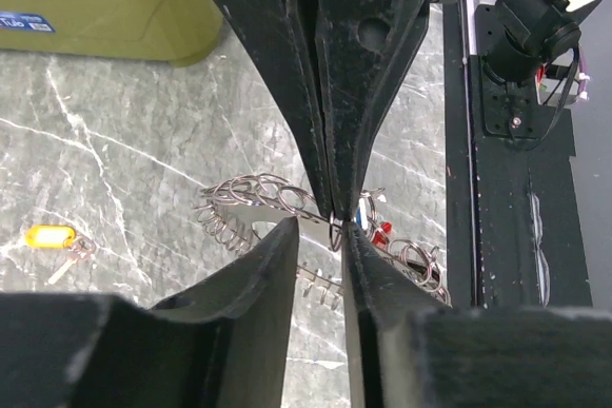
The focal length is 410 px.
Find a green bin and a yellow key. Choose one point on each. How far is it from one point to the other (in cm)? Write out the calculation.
Green bin: pixel (143, 8), depth ~ 39.1 cm
Yellow key: pixel (40, 236), depth ~ 41.7 cm
Offset across the image ~ 25.1 cm
Depth offset = 41.7 - 39.1 = 2.6 cm
Straight-line distance = sqrt(offset across the image**2 + depth offset**2) = sqrt(25.1**2 + 2.6**2) = 25.2 cm
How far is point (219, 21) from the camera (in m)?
0.488
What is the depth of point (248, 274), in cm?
9.4
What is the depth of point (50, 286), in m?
0.403
